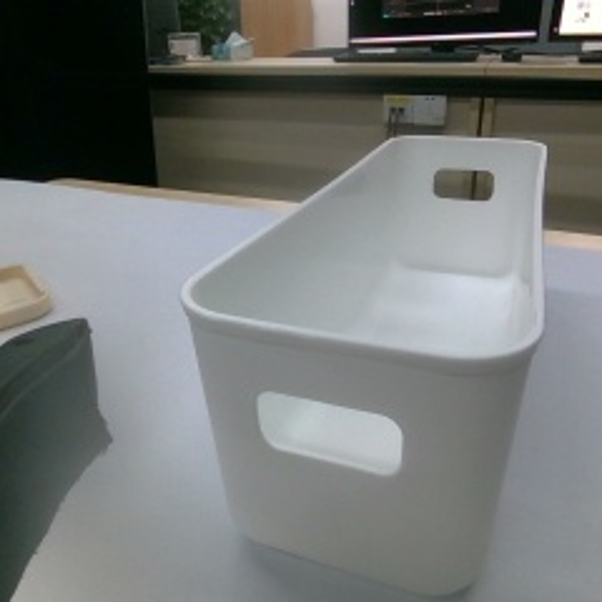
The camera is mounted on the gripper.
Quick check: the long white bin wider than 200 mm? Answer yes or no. no
